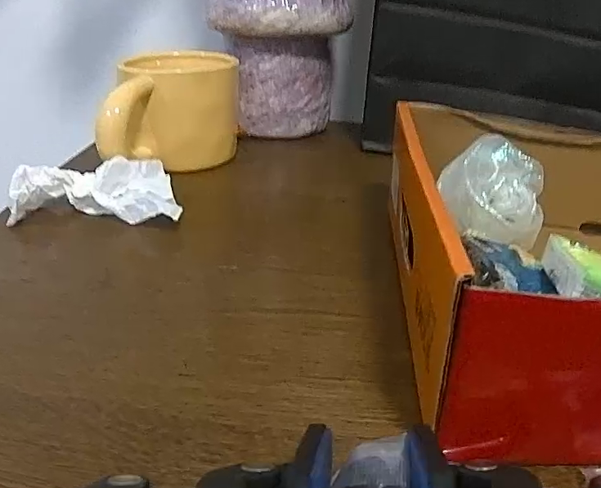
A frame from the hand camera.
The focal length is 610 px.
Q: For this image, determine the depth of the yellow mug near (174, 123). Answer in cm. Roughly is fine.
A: Around 43 cm
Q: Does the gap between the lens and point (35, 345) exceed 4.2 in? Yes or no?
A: Yes
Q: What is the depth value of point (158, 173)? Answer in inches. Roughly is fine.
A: Around 16 in
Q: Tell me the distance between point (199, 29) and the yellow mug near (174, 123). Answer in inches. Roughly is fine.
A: Around 9 in
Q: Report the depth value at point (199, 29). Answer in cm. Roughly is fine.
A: Around 61 cm
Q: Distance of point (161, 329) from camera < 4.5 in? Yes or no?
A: No
